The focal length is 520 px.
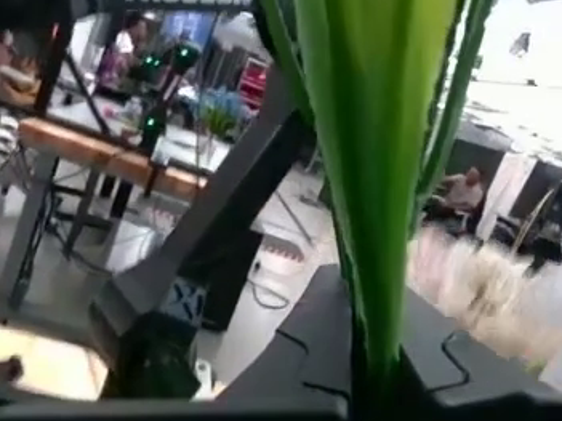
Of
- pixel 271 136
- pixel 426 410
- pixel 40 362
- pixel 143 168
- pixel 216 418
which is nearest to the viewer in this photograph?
pixel 216 418

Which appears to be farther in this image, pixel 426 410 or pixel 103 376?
pixel 103 376

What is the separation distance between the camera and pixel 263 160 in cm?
40.5

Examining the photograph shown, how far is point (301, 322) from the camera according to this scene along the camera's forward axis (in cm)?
7.8

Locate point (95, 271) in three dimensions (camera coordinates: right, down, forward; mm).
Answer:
(-877, 287, 2464)

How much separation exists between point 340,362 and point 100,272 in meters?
2.57

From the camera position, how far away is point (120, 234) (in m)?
2.97

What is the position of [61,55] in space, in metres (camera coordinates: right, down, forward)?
(-0.749, -0.531, 1.770)

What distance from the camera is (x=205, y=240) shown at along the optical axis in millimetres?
404

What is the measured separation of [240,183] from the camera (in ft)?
1.32

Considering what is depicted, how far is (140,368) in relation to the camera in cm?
40.1

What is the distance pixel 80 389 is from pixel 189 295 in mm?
199

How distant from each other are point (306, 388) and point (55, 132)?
5.781 feet

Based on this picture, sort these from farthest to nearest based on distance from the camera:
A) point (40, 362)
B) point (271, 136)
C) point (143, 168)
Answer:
point (143, 168)
point (40, 362)
point (271, 136)

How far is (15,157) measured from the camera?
5.936 ft

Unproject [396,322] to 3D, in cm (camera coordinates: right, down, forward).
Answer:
(1.6, 1.6, 7.2)

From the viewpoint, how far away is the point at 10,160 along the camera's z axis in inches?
72.48

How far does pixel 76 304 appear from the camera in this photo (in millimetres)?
2117

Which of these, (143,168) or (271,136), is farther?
(143,168)

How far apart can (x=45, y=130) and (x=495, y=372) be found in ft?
5.79

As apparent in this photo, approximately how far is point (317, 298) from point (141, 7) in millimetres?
261

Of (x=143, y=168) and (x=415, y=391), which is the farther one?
(x=143, y=168)
